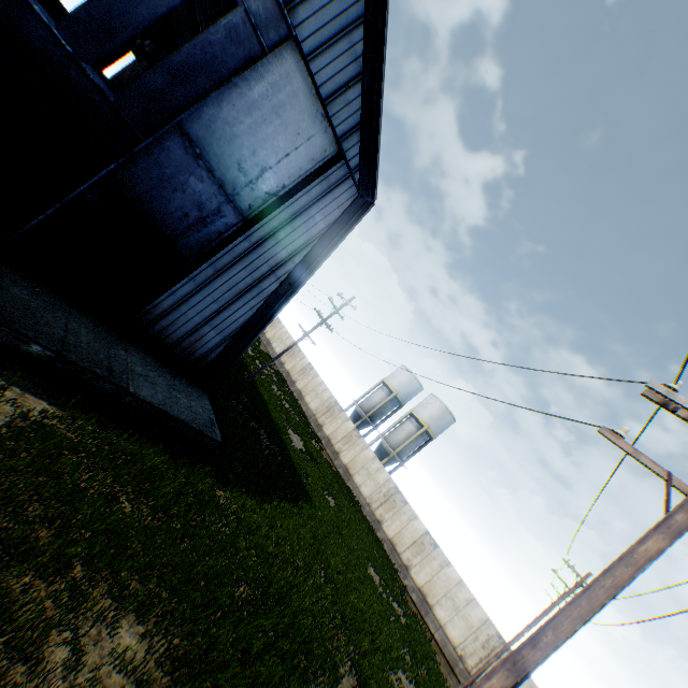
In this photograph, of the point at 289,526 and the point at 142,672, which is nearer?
the point at 142,672

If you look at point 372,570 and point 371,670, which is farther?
point 372,570

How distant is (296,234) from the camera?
1397cm

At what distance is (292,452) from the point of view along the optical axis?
22.4 metres

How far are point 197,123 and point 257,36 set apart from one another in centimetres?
296

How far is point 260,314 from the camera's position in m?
15.2

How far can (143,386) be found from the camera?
37.2 ft

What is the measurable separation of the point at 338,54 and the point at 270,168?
13.6 feet

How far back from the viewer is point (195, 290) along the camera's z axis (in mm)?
13234

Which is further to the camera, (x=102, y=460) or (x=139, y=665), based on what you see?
(x=102, y=460)

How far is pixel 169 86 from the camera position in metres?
9.57

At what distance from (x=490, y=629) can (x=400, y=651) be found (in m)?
8.93

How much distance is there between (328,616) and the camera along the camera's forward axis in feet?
40.5

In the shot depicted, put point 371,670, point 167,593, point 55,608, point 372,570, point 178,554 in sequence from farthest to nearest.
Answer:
point 372,570 > point 371,670 > point 178,554 > point 167,593 > point 55,608

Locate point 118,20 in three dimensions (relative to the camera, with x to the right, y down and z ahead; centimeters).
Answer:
(-555, -796, 848)

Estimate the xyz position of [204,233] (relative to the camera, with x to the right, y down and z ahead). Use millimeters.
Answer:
(-4964, -3929, 12266)

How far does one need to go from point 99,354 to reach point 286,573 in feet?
31.3

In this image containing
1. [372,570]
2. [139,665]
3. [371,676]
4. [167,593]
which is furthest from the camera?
[372,570]

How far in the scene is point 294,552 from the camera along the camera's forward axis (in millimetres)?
13758

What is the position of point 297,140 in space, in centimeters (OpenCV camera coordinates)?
(-164, -713, 1204)

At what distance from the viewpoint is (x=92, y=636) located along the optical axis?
584 centimetres

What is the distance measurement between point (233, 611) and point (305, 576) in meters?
5.42

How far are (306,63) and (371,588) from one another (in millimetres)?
23091
